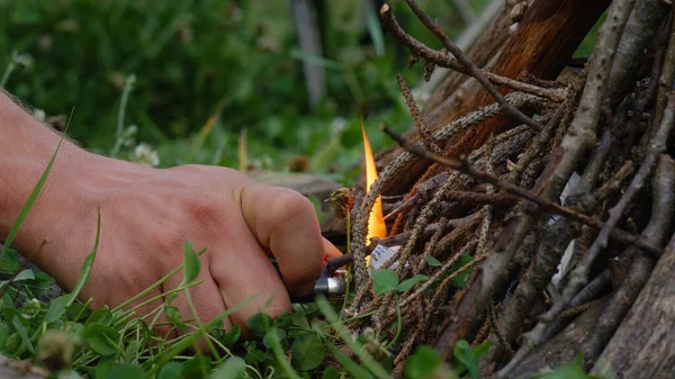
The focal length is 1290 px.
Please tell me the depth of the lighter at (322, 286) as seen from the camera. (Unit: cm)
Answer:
62.1
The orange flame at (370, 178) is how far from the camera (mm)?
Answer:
660
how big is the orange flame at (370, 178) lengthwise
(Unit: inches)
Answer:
2.8
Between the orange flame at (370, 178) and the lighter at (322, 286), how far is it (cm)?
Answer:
6.9
